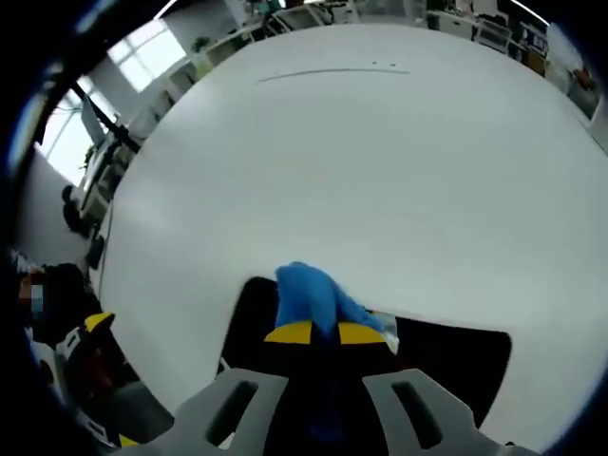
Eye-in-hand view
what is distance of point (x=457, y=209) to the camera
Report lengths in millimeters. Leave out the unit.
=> 141
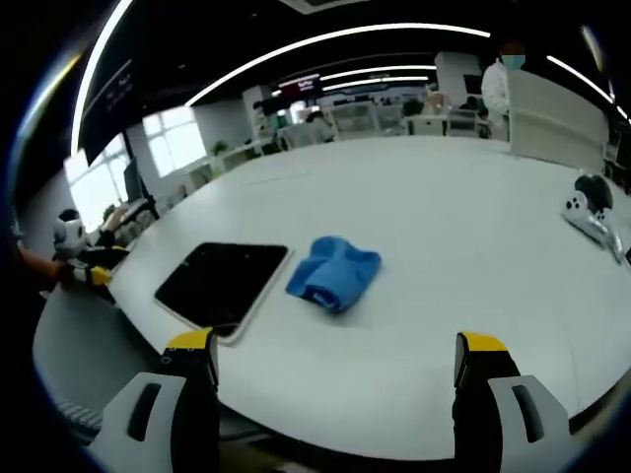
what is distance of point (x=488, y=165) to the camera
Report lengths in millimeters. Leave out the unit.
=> 454
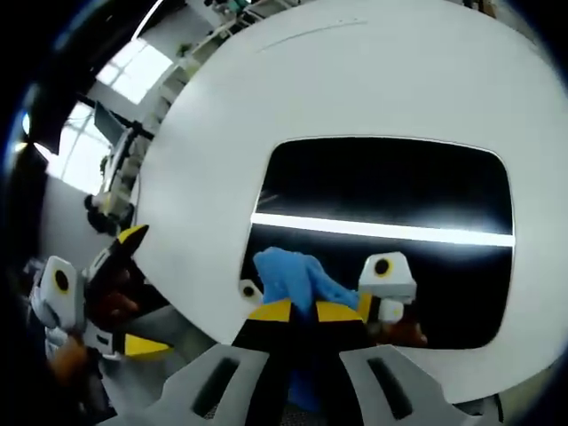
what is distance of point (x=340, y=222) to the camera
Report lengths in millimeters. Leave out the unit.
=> 139
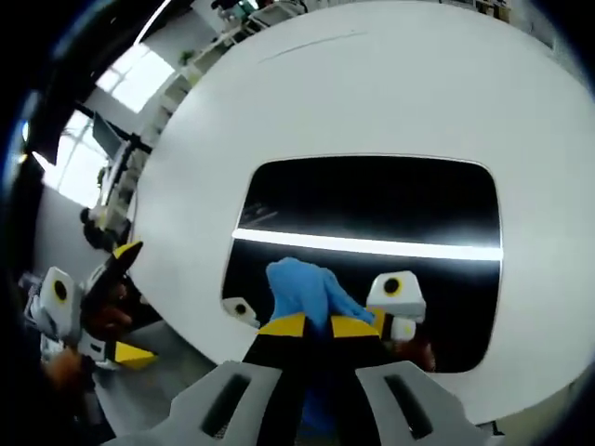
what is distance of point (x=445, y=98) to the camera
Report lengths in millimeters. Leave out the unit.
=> 140
